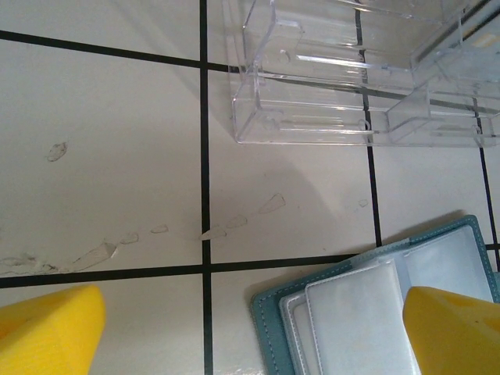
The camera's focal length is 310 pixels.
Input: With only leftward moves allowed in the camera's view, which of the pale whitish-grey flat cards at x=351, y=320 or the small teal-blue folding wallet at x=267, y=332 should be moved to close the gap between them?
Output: The pale whitish-grey flat cards
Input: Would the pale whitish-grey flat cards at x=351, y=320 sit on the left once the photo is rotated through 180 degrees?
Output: Yes
